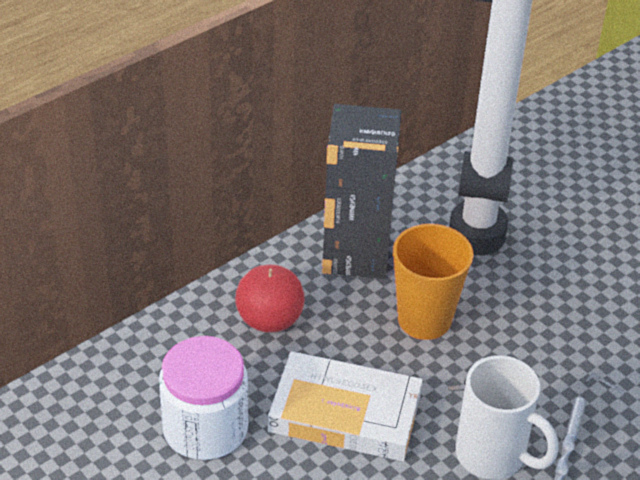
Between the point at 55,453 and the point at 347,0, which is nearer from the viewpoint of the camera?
the point at 55,453

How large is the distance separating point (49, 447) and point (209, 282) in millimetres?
282

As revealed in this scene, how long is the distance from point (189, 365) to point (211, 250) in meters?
0.677

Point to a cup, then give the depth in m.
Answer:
(424, 295), 1.512 m

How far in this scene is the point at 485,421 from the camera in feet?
4.539

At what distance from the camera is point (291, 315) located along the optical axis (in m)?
1.541

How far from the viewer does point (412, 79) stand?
2165 mm

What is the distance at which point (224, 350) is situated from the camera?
1421 millimetres

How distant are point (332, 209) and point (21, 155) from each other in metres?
0.405

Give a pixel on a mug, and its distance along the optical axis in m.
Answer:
(498, 431), 1.387 m

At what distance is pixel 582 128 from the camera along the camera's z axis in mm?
1845

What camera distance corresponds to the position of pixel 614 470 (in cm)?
145.6

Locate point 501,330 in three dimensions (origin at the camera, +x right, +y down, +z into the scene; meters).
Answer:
(0.204, 0.102, 1.589)

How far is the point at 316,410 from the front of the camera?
146.4 centimetres

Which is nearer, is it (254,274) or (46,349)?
(254,274)

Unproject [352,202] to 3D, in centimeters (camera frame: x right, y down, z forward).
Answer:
(3.6, -4.1, 155.9)

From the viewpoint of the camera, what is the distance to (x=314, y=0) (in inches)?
75.01

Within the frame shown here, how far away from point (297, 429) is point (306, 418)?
1.6 cm

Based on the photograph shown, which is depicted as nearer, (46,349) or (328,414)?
(328,414)
